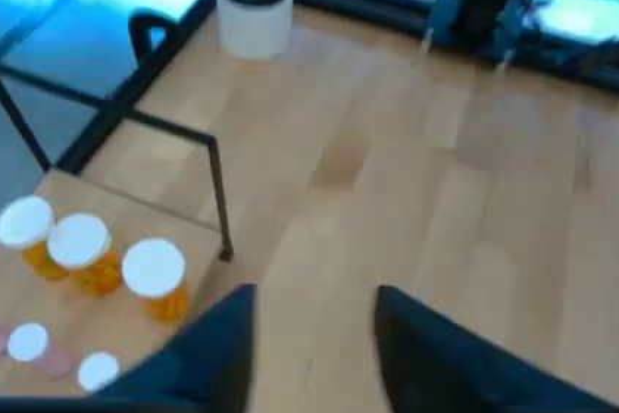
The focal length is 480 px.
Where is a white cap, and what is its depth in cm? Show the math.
Position in the image: (153, 262)
Edges: (122, 268), (184, 268)
Apparent size = 184 - 122 = 62 px
Actual size ≈ 4.5 cm
Distance from the camera = focal length × actual size / apparent size = 480 × 4.5 / 62 = 34.8 cm
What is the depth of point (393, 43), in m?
0.679
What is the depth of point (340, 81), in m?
0.633
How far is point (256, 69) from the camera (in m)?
0.640
